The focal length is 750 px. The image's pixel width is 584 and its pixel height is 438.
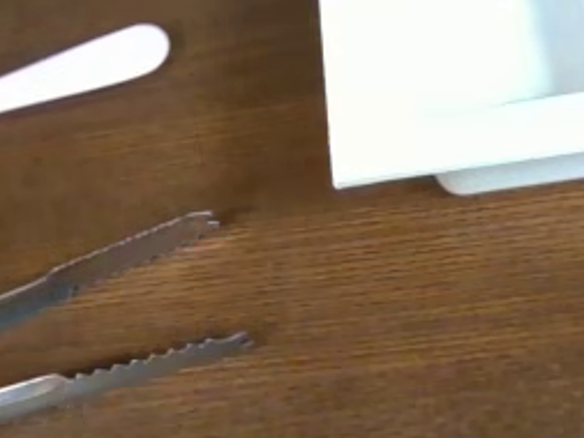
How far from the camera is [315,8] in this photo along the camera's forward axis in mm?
263

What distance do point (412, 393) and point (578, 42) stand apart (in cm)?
12.3

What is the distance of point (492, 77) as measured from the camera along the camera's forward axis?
0.751 feet

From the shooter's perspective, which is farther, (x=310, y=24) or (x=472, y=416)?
(x=310, y=24)

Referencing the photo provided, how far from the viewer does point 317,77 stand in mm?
246

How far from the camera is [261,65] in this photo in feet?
0.833

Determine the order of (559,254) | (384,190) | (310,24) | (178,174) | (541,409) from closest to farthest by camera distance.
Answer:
1. (541,409)
2. (559,254)
3. (384,190)
4. (178,174)
5. (310,24)

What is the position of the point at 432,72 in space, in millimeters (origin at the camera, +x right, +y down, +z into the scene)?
(44, -45, 235)

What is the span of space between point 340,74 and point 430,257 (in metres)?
0.057

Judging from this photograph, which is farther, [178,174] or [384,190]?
[178,174]

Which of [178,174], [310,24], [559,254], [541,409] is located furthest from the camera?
[310,24]

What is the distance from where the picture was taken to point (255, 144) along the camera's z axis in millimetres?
236

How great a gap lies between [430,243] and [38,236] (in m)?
0.120

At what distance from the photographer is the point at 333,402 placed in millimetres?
186

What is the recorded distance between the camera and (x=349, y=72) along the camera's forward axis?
0.176m

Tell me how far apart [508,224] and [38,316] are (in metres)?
0.136

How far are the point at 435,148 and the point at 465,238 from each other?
0.047 meters

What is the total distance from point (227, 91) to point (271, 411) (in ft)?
0.364

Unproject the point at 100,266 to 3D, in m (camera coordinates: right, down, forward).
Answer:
(-0.056, 0.014, 0.223)

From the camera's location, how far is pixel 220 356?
20.0 cm

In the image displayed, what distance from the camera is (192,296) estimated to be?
8.33 inches

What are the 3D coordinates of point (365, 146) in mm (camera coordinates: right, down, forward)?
(16, -16, 165)
